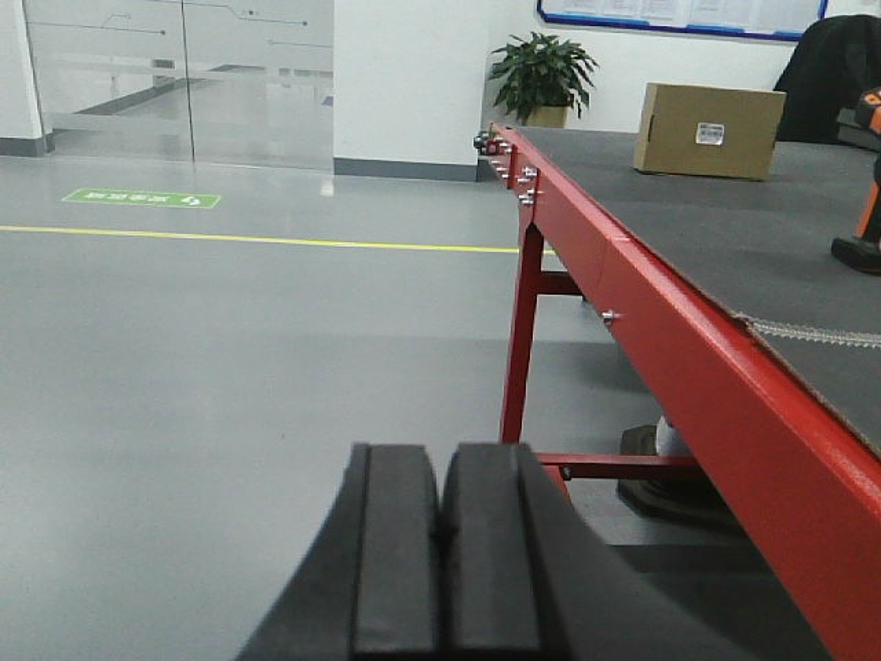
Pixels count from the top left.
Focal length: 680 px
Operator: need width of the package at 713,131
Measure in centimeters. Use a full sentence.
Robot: The physical width of the package at 713,131 comes out to 15.1 centimetres.
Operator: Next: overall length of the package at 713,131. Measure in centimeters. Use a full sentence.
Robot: Based on the photo, the length of the package at 713,131 is estimated at 22.2 centimetres.
